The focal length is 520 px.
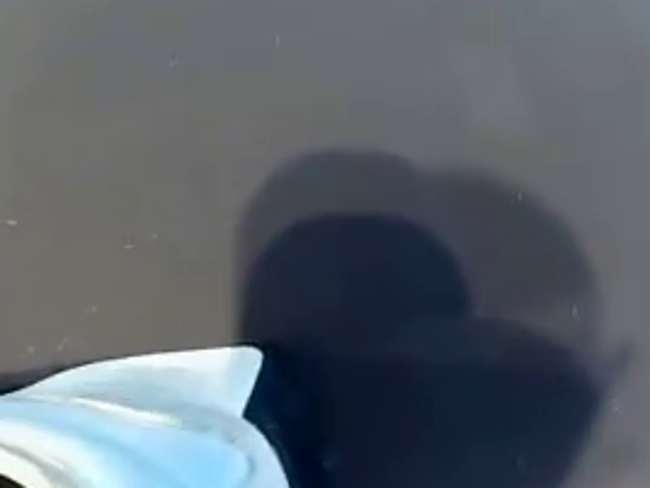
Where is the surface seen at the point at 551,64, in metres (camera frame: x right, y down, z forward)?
(0.085, -0.070, 0.172)

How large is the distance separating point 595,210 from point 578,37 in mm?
70

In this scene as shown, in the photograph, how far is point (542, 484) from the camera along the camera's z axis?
0.488ft

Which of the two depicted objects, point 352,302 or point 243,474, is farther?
point 352,302

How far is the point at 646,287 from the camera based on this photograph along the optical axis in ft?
0.52

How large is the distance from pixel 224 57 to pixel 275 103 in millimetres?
27

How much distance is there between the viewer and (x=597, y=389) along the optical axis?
153mm

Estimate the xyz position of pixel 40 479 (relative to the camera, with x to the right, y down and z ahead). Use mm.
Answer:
(-47, 38, 69)

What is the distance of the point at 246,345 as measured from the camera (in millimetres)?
158

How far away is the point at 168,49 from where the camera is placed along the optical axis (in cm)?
17.6

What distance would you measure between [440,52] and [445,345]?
0.10 m

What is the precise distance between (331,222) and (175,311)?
2.28 inches

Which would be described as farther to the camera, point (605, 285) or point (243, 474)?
point (605, 285)

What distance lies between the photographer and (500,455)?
151 millimetres

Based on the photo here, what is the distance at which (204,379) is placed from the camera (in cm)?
13.6

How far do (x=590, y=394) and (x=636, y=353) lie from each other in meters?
0.02

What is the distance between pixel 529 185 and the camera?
0.17 m

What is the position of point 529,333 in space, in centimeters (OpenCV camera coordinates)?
(6.7, 2.7, 15.7)

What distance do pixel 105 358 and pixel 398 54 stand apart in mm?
146

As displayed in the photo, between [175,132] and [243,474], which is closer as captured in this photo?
[243,474]

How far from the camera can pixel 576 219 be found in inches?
6.40
